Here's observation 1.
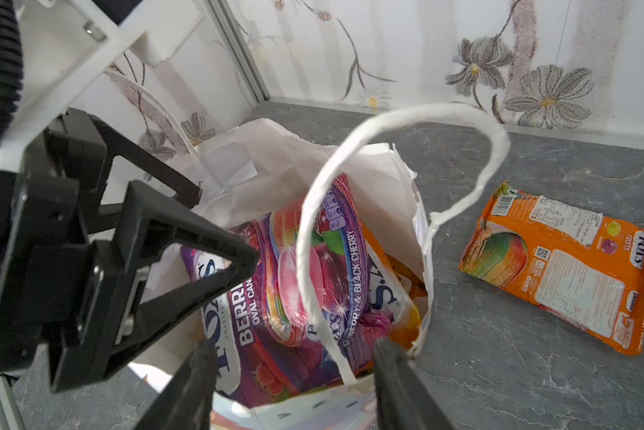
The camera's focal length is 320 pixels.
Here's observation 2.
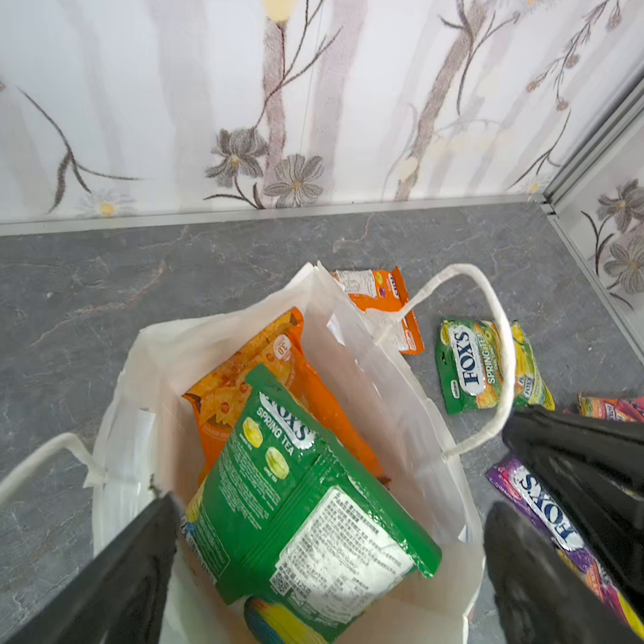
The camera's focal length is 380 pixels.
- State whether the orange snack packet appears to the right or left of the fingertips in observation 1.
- Right.
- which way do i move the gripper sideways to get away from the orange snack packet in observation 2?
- Right.
